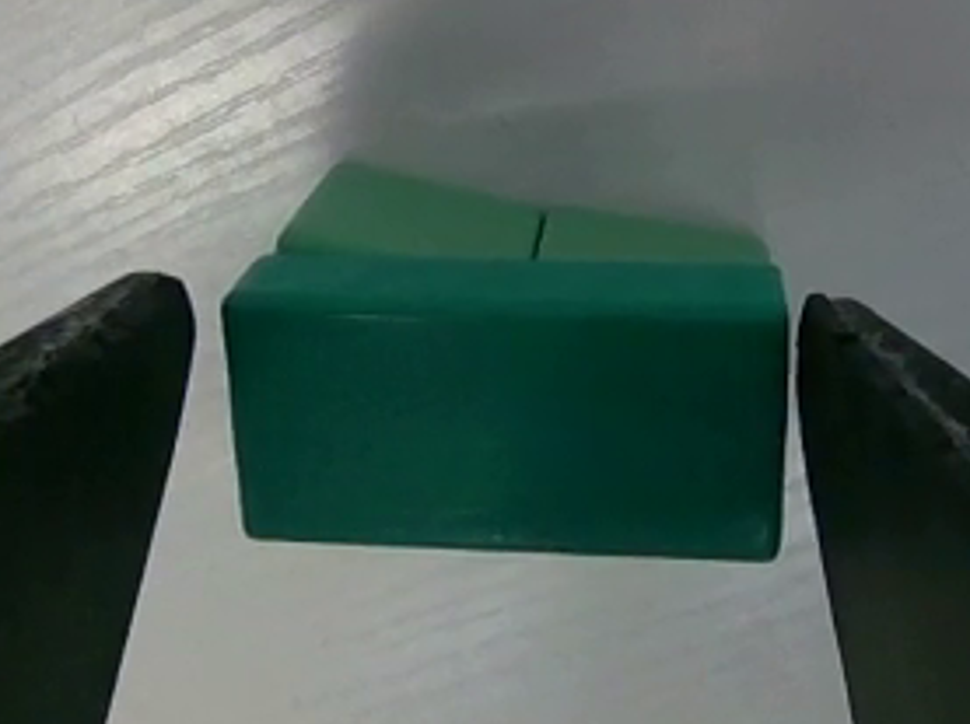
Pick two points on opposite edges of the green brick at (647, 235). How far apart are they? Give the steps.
Physical span ≈ 2.9 cm
Edge pixels: (544, 233), (758, 238)
Apparent span = √((758 − 544)² + (238 − 233)²) = 214 px
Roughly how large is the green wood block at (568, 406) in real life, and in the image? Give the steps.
Physical span ≈ 5.7 cm
Edge pixels: (234, 399), (783, 412)
Apparent span = √((783 − 234)² + (412 − 399)²) = 549 px
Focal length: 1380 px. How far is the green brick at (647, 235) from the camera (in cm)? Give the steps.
Depth = focal length × physical span / apparent span = 1380 × 2.9 / 214 = 18.7 cm
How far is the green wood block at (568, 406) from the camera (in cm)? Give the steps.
Depth = focal length × physical span / apparent span = 1380 × 5.7 / 549 = 14.3 cm
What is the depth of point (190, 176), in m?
0.190
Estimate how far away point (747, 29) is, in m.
0.178
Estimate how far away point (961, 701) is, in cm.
9.0
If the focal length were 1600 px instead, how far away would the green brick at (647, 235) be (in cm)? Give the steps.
Depth = focal length × physical span / apparent span = 1600 × 2.9 / 214 = 21.7 cm
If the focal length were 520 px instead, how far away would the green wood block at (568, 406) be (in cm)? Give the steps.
Depth = focal length × physical span / apparent span = 520 × 5.7 / 549 = 5.4 cm
